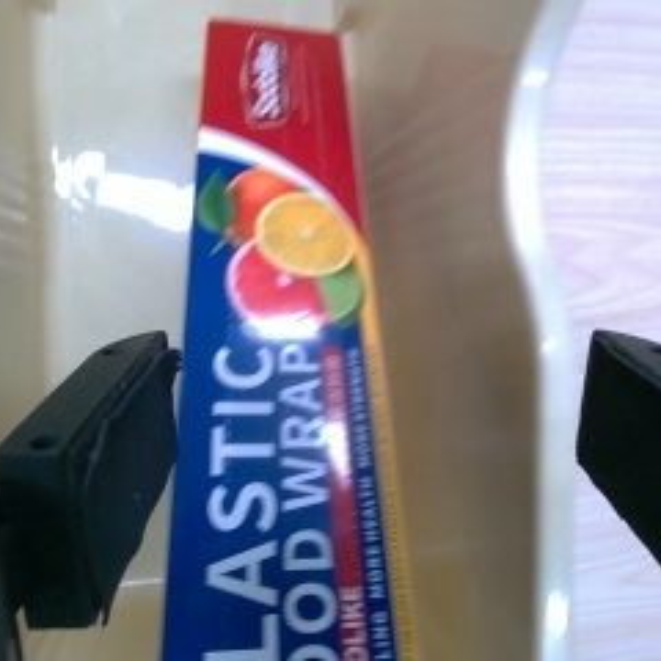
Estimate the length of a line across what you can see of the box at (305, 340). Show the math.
True size ≈ 5.0 cm
Edge pixels: (185, 340), (378, 340)
Size in the image = 378 - 185 = 193 px
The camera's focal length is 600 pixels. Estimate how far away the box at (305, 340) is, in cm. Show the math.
Distance from the camera = focal length · true size / size in the image = 600 · 5.0 / 193 = 15.5 cm
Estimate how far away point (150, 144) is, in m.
0.264
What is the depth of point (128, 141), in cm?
26.2
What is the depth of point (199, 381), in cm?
14.8
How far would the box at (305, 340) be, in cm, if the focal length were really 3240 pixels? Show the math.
Distance from the camera = focal length · true size / size in the image = 3240 · 5.0 / 193 = 83.9 cm
